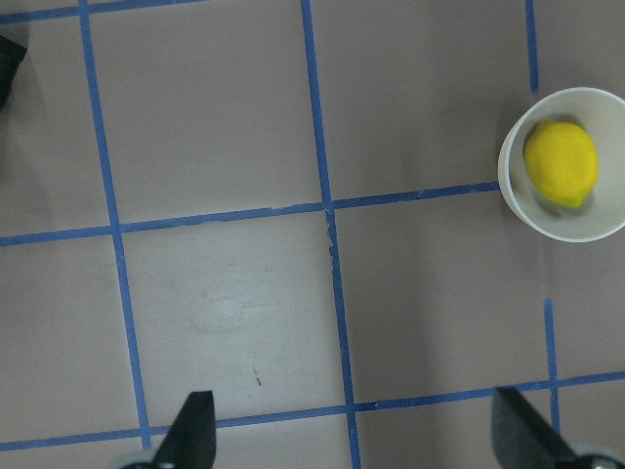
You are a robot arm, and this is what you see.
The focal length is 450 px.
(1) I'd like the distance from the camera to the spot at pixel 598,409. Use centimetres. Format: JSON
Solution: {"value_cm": 53.8}
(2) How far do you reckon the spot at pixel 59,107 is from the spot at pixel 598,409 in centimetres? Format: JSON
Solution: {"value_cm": 71.0}
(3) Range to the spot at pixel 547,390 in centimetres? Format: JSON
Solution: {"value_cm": 53.4}
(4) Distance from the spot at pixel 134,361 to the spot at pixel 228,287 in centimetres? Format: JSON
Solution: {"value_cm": 13.8}
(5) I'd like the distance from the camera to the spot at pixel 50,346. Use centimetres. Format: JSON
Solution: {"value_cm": 51.8}
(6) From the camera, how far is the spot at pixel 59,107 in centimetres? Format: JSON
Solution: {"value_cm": 49.5}
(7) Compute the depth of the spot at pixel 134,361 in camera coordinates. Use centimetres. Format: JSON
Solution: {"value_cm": 52.1}
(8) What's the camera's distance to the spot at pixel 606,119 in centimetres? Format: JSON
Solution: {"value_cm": 46.4}
